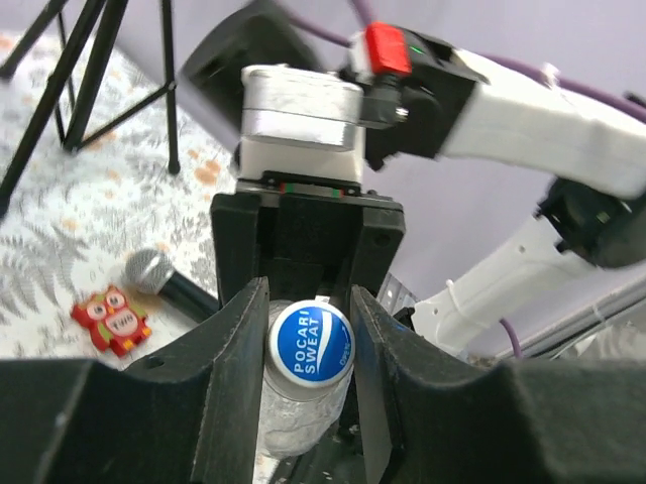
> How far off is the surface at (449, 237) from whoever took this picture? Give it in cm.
74.7 centimetres
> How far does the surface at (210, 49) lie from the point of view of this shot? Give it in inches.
8.2 inches
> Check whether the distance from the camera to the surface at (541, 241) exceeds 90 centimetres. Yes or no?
No
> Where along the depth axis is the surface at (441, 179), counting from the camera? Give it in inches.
27.7 inches
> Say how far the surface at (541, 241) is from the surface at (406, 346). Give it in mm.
352 millimetres
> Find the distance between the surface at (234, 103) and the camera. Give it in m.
0.222 metres
